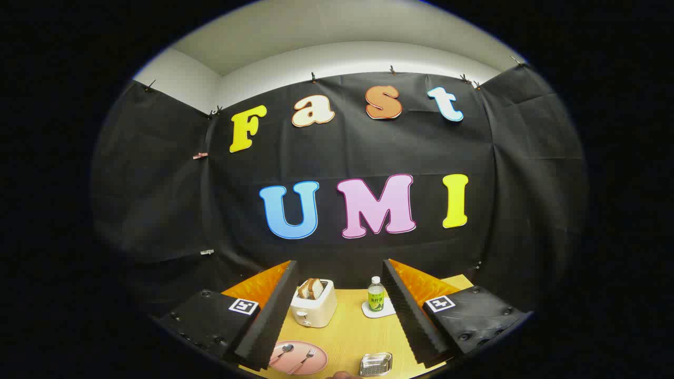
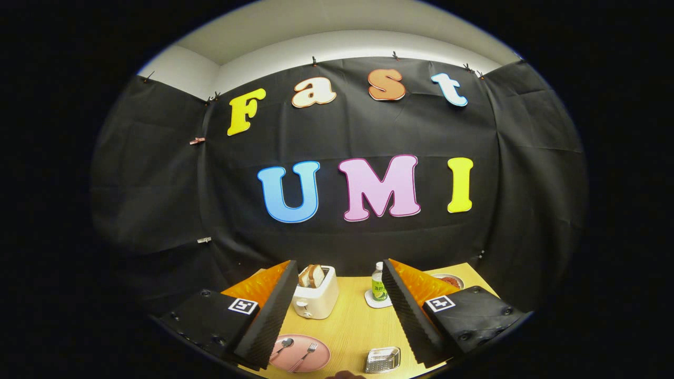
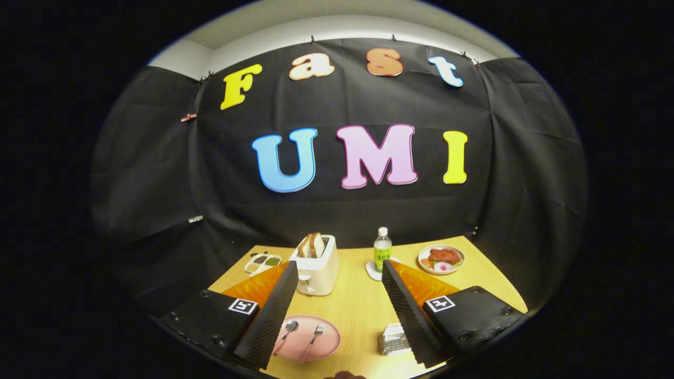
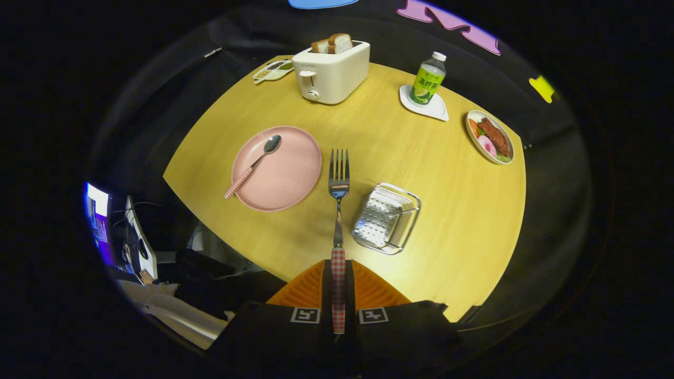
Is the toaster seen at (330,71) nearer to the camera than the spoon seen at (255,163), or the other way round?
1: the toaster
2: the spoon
1
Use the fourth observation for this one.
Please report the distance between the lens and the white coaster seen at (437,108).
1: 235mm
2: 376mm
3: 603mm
2
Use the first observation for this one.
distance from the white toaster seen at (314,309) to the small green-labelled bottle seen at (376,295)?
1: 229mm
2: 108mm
1
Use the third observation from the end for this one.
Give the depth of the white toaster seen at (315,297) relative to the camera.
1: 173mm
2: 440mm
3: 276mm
2
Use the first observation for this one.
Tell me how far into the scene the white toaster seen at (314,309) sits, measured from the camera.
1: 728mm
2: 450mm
2
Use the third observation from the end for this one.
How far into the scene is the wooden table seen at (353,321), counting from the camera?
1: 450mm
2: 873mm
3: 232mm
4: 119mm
1
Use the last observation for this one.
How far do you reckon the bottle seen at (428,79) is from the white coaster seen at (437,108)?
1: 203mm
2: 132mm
2
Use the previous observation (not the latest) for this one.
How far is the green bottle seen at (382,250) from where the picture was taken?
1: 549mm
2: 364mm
1
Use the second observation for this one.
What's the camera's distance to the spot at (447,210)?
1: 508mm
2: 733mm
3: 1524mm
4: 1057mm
2
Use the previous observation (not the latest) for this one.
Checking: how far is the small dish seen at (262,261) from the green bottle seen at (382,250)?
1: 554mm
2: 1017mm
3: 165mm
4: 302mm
1
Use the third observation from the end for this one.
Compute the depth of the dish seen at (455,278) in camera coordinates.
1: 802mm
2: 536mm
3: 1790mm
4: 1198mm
2
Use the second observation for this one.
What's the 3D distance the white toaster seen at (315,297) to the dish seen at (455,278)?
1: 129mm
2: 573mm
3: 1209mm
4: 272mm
2
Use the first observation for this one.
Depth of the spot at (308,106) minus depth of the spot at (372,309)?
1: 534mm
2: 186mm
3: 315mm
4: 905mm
3
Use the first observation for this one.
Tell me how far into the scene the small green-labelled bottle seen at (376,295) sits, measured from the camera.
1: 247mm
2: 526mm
2
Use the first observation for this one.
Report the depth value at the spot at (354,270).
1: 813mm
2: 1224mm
1
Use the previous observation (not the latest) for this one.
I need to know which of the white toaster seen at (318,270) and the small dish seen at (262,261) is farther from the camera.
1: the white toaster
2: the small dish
2
